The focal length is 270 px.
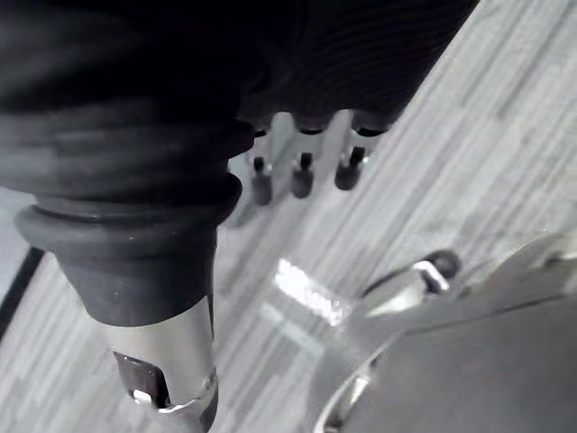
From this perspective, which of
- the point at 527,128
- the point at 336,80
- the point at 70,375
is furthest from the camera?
the point at 70,375

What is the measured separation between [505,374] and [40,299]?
112.2cm

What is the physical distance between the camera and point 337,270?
585mm

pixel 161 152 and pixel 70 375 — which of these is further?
pixel 70 375

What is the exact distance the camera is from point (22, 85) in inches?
1.31

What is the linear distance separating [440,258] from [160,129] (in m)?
0.597

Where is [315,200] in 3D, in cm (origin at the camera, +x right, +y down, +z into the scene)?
(7.7, -5.8, 61.4)

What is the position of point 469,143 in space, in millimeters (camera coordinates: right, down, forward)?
(374, -164, 545)

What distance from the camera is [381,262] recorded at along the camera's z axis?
56.4 cm

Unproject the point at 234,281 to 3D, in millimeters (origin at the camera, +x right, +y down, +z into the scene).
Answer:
(-109, 131, 651)

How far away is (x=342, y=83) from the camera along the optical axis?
6.4 centimetres

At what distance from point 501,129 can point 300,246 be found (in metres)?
0.459

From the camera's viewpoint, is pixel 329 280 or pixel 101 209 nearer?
pixel 101 209

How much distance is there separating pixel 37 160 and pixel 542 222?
69.1cm

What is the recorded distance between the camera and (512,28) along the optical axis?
547 mm

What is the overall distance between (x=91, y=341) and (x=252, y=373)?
19.24 inches

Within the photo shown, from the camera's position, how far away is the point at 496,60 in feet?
1.800

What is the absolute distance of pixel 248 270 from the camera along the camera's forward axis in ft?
2.110

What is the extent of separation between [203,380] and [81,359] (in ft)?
3.081

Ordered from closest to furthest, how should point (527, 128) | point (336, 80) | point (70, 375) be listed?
1. point (336, 80)
2. point (527, 128)
3. point (70, 375)

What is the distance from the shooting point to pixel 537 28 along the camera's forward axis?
0.534 metres

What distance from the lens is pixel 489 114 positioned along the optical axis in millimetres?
542

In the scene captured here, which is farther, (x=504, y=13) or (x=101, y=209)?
(x=504, y=13)
